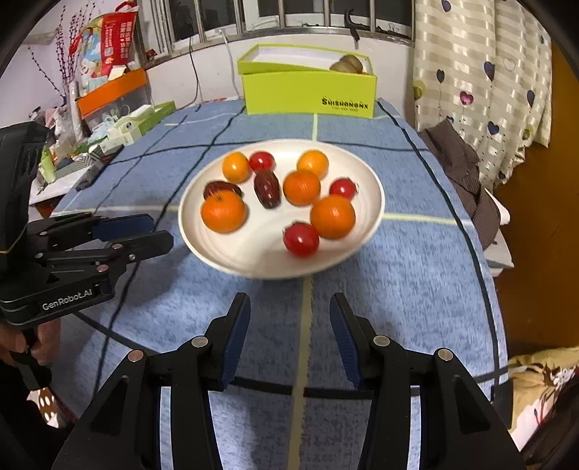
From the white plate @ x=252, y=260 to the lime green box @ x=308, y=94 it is 37 cm.
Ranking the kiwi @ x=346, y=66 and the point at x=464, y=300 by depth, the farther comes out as the kiwi @ x=346, y=66.
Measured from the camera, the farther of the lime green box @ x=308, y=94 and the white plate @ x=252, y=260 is the lime green box.
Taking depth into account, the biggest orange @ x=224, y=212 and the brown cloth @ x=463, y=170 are 69 cm apart.
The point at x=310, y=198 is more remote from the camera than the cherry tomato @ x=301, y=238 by 3 cm.
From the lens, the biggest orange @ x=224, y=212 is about 18 cm away.
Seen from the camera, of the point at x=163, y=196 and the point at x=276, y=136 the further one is the point at x=276, y=136.
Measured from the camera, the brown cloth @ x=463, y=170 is 49 cm away.
